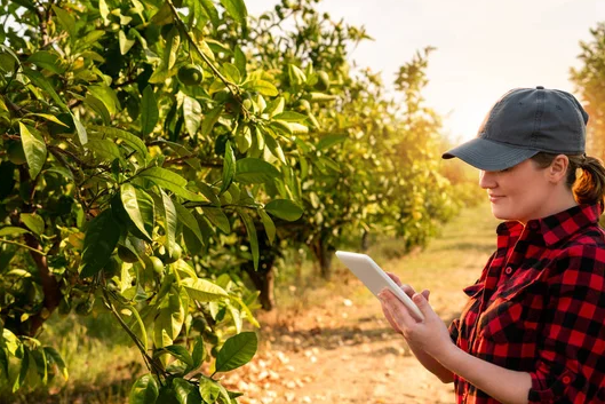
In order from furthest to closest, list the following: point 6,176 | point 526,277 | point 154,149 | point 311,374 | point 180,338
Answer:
point 311,374
point 180,338
point 154,149
point 6,176
point 526,277

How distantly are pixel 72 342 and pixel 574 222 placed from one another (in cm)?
541

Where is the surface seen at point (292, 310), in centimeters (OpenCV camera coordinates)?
(-13, 135, 834)

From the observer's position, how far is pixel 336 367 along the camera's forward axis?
21.0ft

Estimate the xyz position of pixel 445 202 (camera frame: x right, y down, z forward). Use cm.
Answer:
(211, 0, 989)

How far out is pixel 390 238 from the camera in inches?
697

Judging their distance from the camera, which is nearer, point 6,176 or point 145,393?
point 145,393

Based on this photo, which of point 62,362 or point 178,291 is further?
point 62,362

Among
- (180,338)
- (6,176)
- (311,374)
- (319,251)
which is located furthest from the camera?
(319,251)

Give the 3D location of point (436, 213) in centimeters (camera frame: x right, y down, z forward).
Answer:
(306, 26, 1530)

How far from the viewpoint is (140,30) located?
2741 mm

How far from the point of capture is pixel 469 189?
18361mm

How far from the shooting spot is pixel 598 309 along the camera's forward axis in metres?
1.52

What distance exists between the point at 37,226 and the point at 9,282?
3.74 feet

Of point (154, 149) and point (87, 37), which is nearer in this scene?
point (87, 37)

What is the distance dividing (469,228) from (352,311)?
54.6 feet

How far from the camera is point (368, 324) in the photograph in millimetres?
8161

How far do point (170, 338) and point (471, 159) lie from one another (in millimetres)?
1174

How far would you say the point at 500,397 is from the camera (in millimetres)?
1574

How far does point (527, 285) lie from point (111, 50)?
1.96 m

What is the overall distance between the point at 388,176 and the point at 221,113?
18.7 ft

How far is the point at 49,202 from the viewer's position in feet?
9.76

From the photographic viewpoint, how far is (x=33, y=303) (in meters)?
2.93
